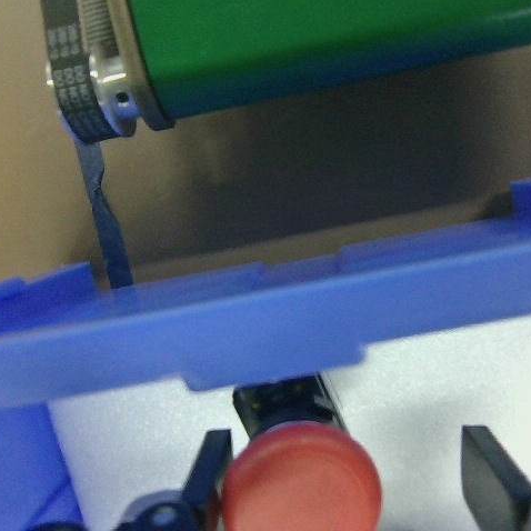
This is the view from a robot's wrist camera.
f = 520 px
Guess how far the red button @ [303, 478] is from the lens. In centimetres, please. A rough figure will do. Number only. 13
Please say whether the red button @ [303, 478] lies to the right of the robot's hand. No
